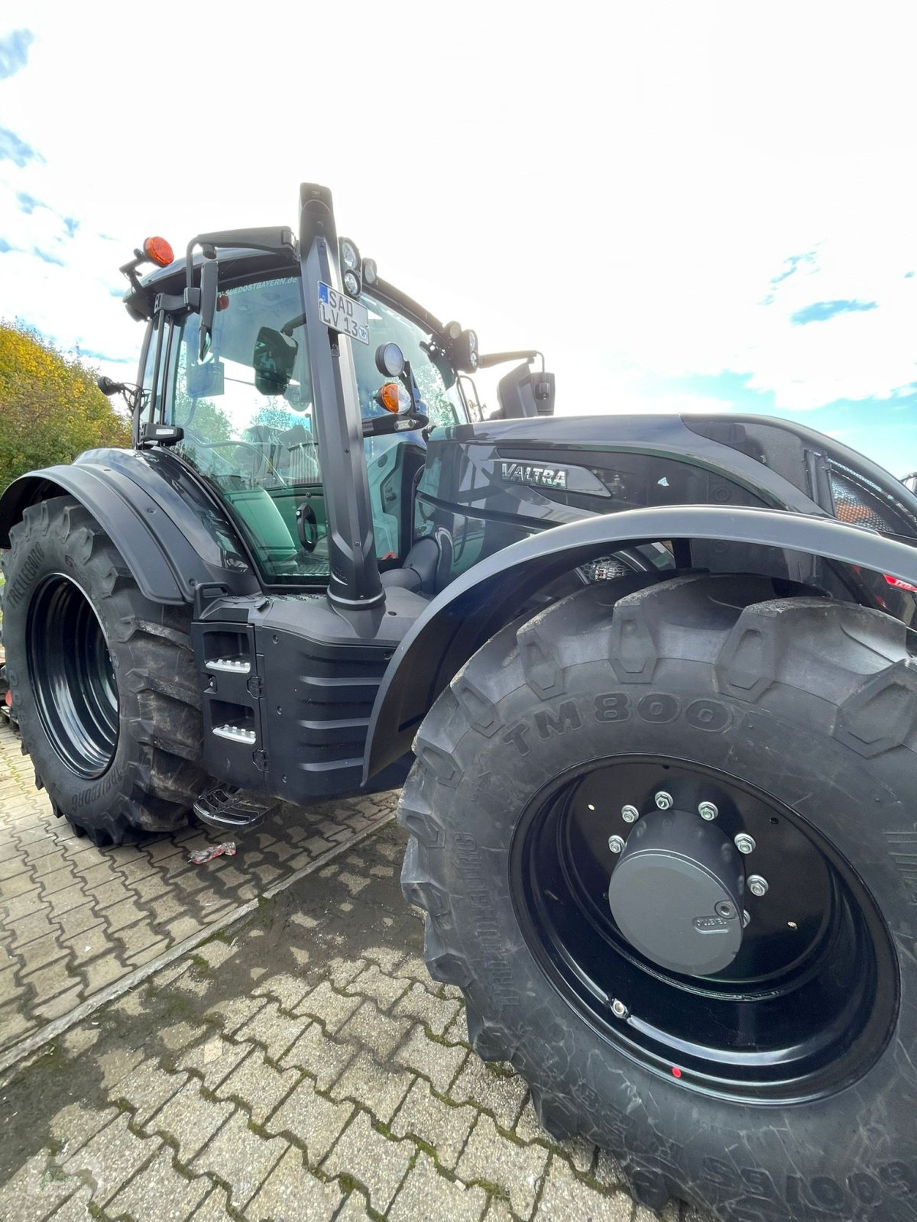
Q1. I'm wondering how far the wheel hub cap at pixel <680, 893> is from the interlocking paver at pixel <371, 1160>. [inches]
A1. 39.9 inches.

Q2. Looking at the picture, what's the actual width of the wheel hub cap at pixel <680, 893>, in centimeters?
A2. 30.3 centimeters.

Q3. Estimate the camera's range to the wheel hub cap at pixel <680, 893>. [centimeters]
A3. 151.4 centimeters.

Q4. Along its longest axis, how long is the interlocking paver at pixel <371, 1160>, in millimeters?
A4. 187 millimeters.

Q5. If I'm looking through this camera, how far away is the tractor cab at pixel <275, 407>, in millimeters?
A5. 2659 millimeters.

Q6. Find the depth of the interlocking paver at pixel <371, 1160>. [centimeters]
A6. 167.9 centimeters.

